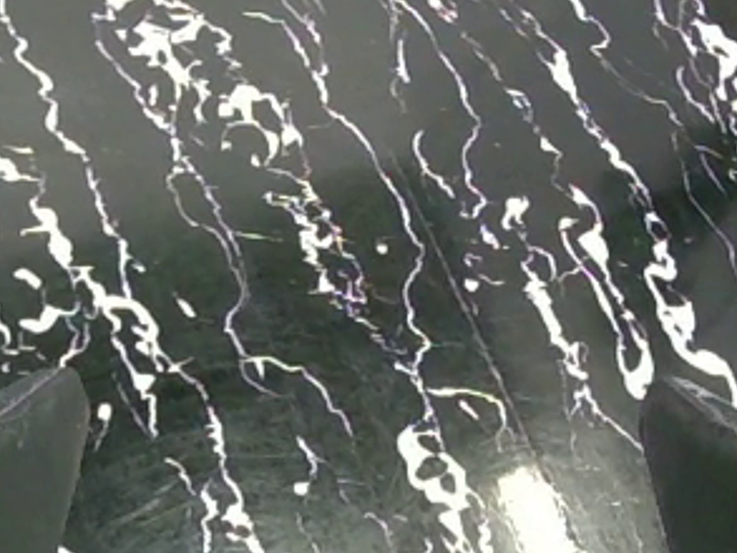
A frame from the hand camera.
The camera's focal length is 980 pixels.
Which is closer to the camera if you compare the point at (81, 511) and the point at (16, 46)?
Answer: the point at (81, 511)
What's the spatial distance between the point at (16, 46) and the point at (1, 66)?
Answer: 1.4 centimetres
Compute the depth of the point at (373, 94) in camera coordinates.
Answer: 52.0 centimetres
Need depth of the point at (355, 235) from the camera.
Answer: 48.4 centimetres
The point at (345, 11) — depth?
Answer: 53.6 centimetres
